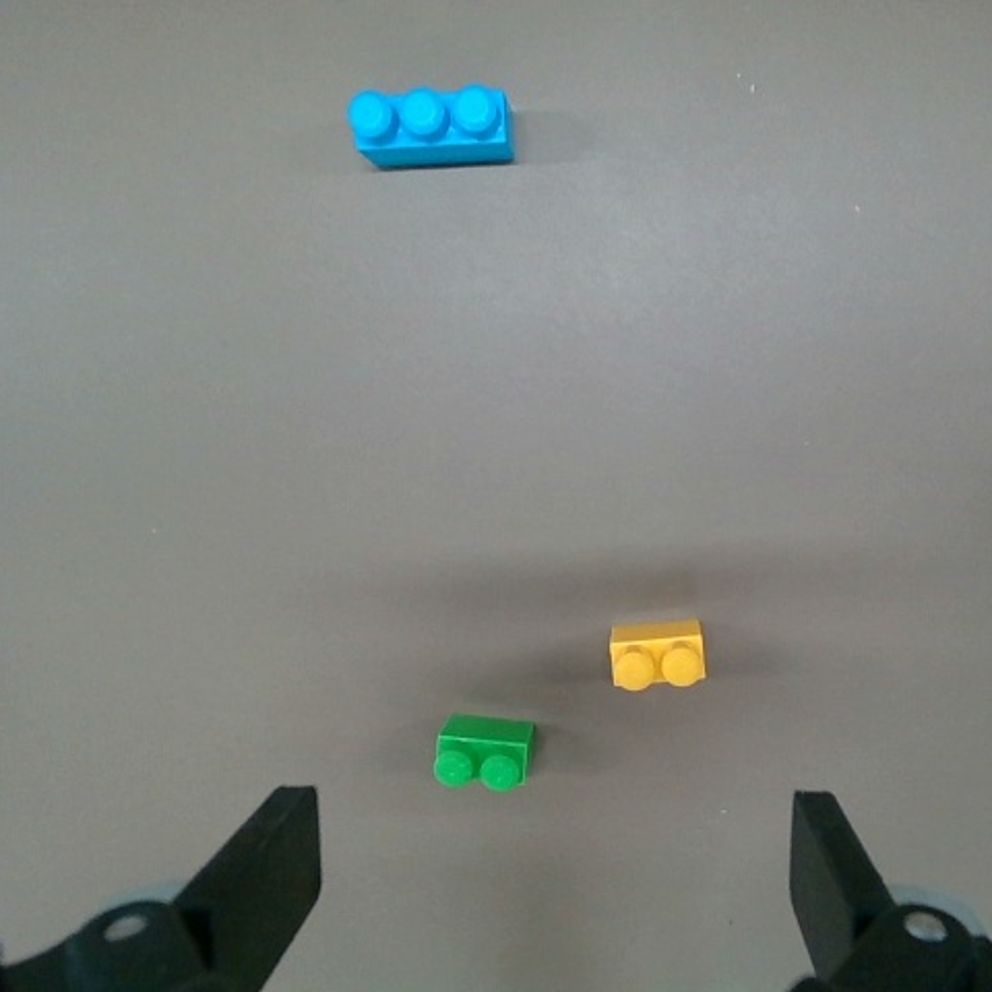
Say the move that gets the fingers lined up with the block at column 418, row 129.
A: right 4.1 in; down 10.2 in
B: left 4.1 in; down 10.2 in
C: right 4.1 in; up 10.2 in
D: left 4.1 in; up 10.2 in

D: left 4.1 in; up 10.2 in

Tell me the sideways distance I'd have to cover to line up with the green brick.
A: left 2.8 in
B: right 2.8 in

A: left 2.8 in

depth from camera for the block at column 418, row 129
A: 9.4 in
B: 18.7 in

B: 18.7 in

